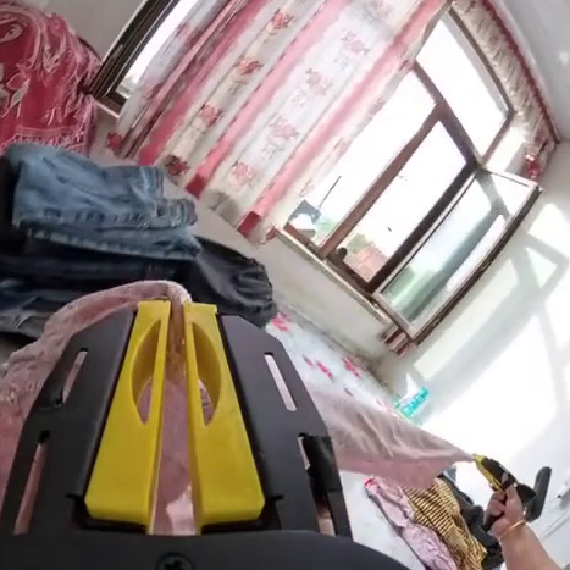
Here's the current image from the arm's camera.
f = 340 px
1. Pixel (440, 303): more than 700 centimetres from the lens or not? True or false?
False
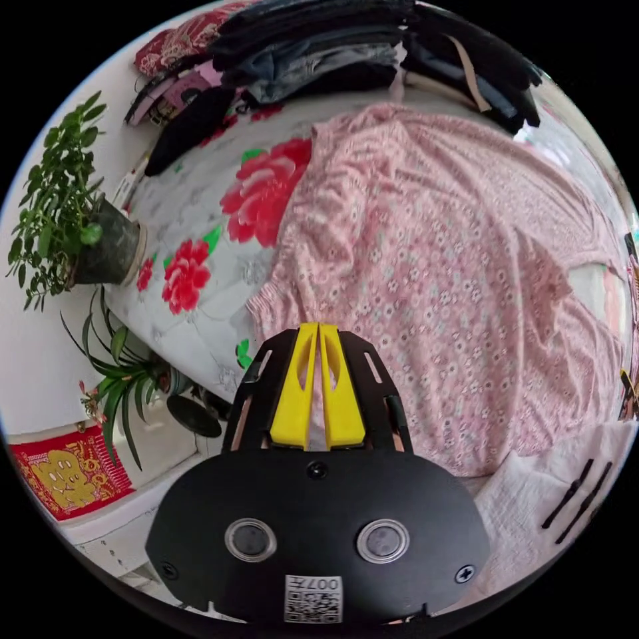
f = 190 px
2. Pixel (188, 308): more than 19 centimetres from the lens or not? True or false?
True
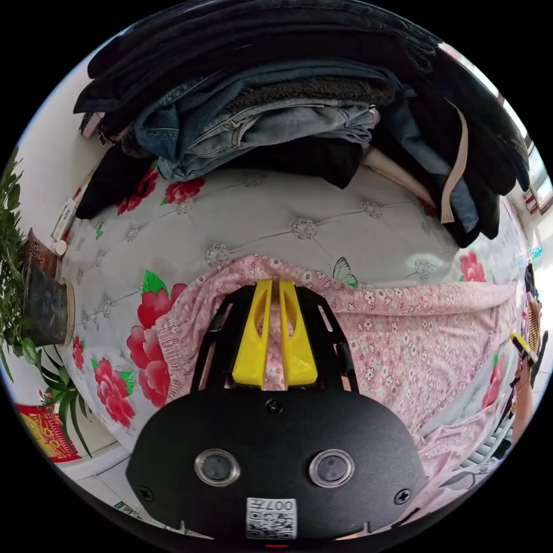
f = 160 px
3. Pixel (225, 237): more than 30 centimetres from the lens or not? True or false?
False
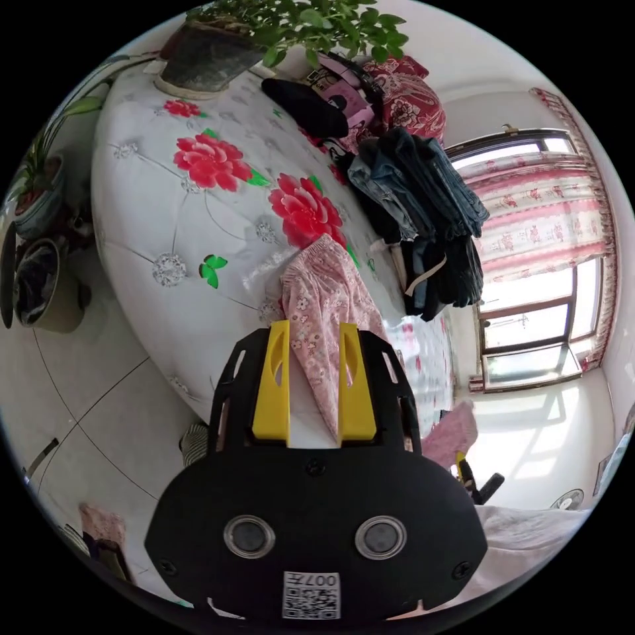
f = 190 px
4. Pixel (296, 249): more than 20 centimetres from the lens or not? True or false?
True
